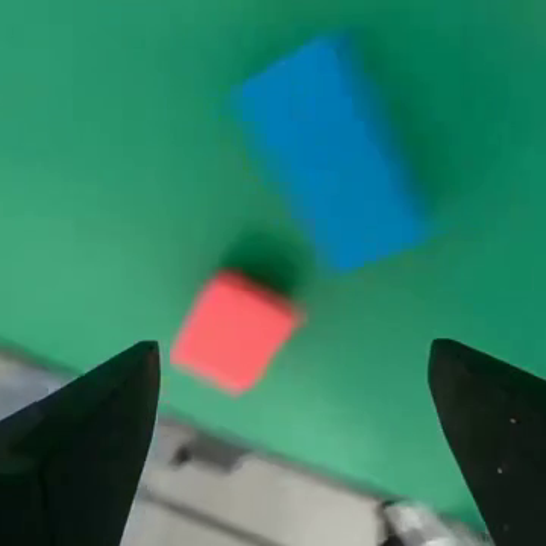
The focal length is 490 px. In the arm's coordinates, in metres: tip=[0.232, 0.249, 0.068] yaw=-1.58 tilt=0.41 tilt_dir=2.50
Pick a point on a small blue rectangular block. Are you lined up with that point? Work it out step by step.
Small blue rectangular block: pixel (331, 152)
Spot straight below the gripper: (321, 229)
Gap right in the picture ≈ 0.000 m
Gap up in the picture ≈ 0.024 m
Picture right, in the arm's axes = (cos(yaw), sin(yaw)) = (cos(-1.58), sin(-1.58)) = (-0.009, -1.000)
Picture up, in the arm's axes = (-sin(yaw), cos(yaw)) = (1.000, -0.009)
Move = gap right × picture right + gap up × picture up = 0.000 × (-0.009, -1.000) + 0.024 × (1.000, -0.009) = (0.024, 0.000) m
Target = tip + move = (0.232, 0.249) + (0.024, 0.000) = (0.256, 0.249) m
Length of the move = √(0.024² + 0.000²) = 0.024 m
Lined up (within 0.02 m)? 0.024 ≥ 0.02, so no
